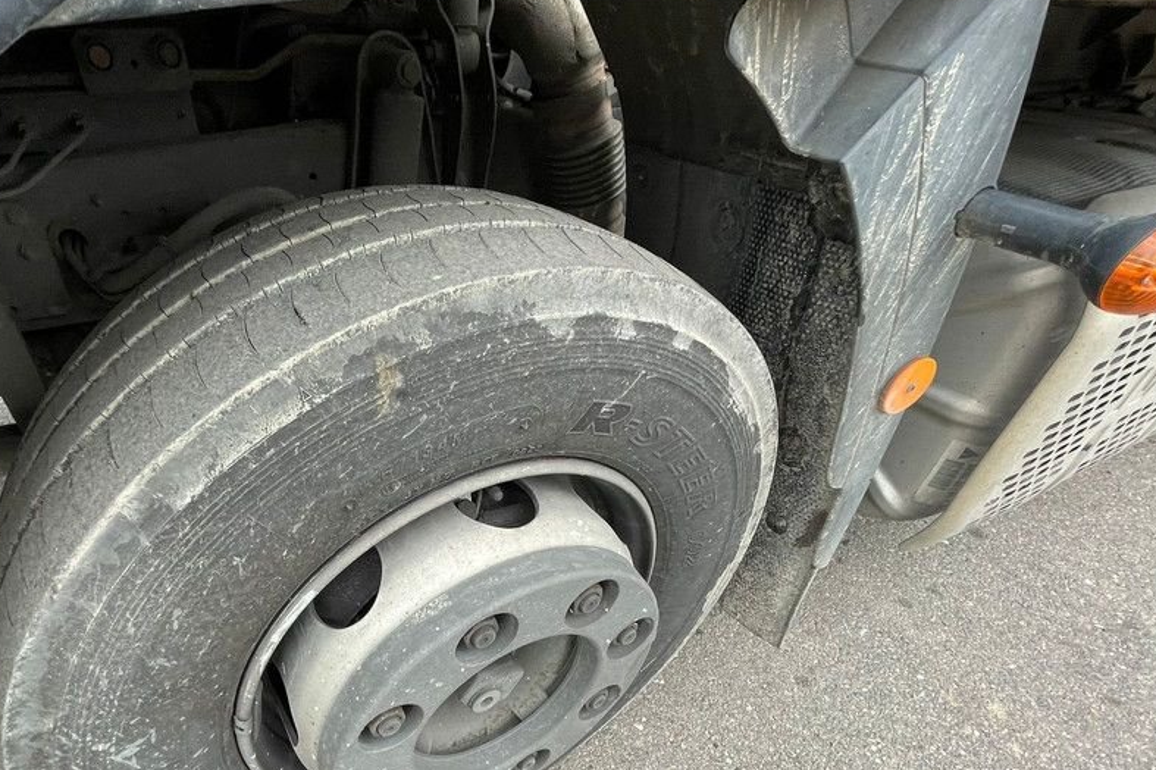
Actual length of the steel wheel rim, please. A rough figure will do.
Around 20 inches.

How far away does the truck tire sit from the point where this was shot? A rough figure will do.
Around 35 inches.

